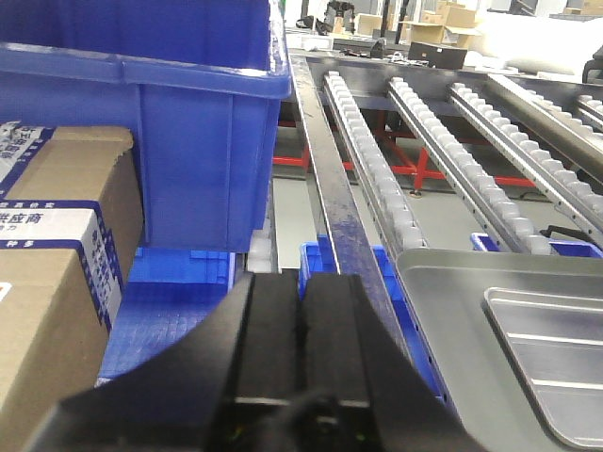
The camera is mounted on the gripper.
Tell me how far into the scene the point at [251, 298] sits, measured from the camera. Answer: roughly 11 cm
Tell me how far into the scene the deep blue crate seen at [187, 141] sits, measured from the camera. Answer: roughly 36 cm
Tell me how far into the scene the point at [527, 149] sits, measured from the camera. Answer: roughly 79 cm
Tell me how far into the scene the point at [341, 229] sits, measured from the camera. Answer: roughly 46 cm
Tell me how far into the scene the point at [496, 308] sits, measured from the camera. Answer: roughly 41 cm
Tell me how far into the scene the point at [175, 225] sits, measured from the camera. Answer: roughly 41 cm
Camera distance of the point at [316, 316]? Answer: roughly 10 cm
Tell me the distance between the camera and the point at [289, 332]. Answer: roughly 10 cm
